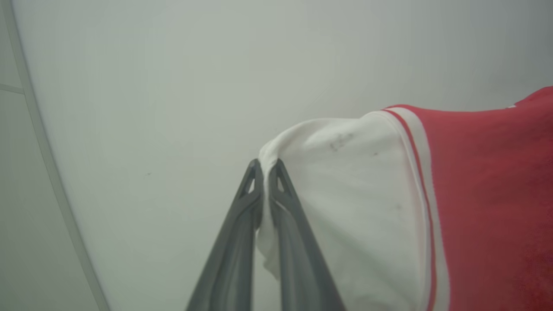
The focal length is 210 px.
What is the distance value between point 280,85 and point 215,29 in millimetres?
278

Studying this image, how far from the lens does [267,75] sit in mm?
670

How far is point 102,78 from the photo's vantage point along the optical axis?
516 mm

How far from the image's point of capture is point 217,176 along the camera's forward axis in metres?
0.650

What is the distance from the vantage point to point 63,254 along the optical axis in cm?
55.6

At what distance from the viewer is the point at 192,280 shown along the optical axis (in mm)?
617

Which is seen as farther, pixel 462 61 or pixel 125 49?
pixel 462 61

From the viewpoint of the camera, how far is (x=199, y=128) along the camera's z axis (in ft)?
2.157

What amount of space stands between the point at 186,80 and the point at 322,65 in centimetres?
43.3

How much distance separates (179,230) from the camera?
0.638 meters

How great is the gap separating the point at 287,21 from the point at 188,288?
0.885 meters

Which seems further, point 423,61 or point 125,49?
point 423,61

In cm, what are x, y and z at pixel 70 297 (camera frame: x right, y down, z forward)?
(-54.0, 39.4, 51.6)

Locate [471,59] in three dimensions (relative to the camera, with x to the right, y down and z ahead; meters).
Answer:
(0.660, -0.301, 0.677)

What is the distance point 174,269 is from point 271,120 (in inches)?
21.45

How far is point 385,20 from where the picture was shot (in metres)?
0.683

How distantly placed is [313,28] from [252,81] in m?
0.266

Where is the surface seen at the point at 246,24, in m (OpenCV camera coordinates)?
(-0.093, -0.400, 0.676)

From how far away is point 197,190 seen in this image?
64.6 centimetres

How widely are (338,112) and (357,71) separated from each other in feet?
0.487

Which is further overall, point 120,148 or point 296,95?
point 296,95
